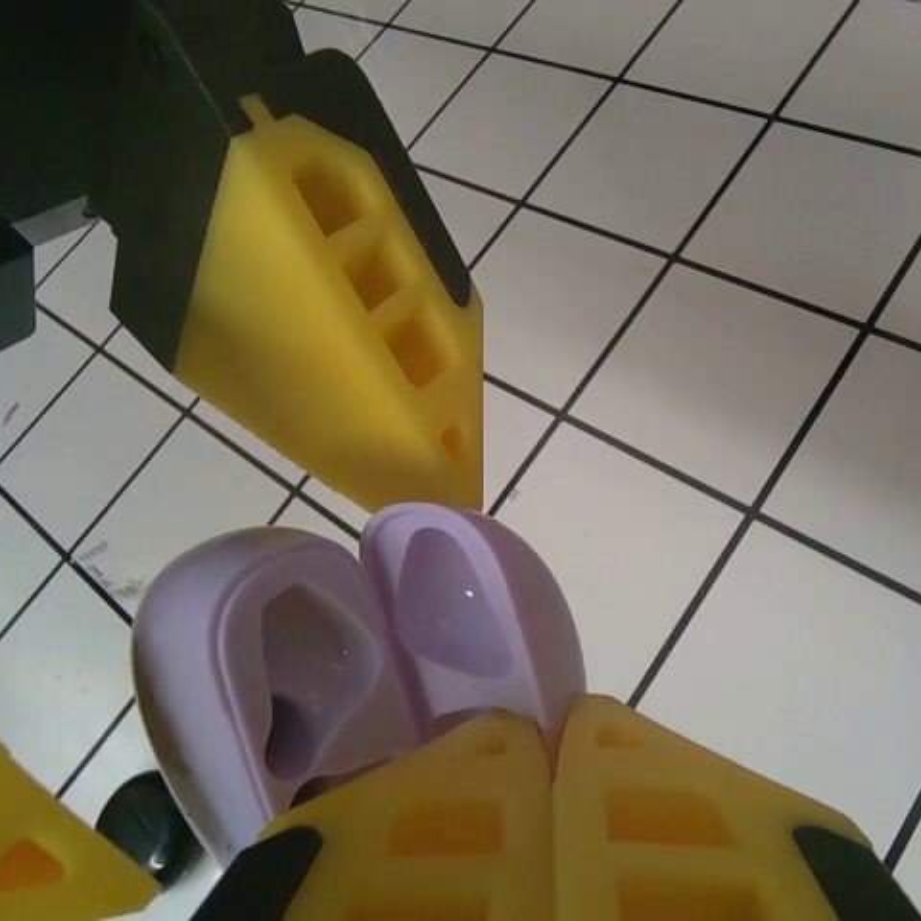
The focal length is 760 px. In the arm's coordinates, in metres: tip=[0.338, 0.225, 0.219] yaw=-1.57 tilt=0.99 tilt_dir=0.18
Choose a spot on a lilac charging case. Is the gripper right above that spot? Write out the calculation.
Lilac charging case: pixel (296, 666)
Where the gripper would land: (553, 748)
Gap right in the picture ≈ -0.025 m
Gap up in the picture ≈ 0.007 m
Picture right, in the arm's axes = (cos(yaw), sin(yaw)) = (cos(-1.57), sin(-1.57)) = (0.001, -1.000)
Picture up, in the arm's axes = (-sin(yaw), cos(yaw)) = (1.000, 0.001)
Move = gap right × picture right + gap up × picture up = -0.025 × (0.001, -1.000) + 0.007 × (1.000, 0.001) = (0.007, 0.025) m
New position = tip + move = (0.338, 0.225) + (0.007, 0.025) = (0.345, 0.250) m
Distance to move = √(0.007² + 0.025²) = 0.026 m
Lined up (within 0.02 m)? 0.026 ≥ 0.02, so no
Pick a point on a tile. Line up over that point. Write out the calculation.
Tile: pixel (820, 219)
Where the gripper would land: (553, 748)
Gap right in the picture ≈ 0.086 m
Gap up in the picture ≈ 0.265 m
Picture right, in the arm's axes = (cos(yaw), sin(yaw)) = (cos(-1.57), sin(-1.57)) = (0.001, -1.000)
Picture up, in the arm's axes = (-sin(yaw), cos(yaw)) = (1.000, 0.001)
Move = gap right × picture right + gap up × picture up = 0.086 × (0.001, -1.000) + 0.265 × (1.000, 0.001) = (0.265, -0.086) m
New position = tip + move = (0.338, 0.225) + (0.265, -0.086) = (0.603, 0.139) m
Distance to move = √(0.265² + (-0.086)²) = 0.279 m
Lined up to begin with (within 0.02 m)? 0.279 ≥ 0.02, so no
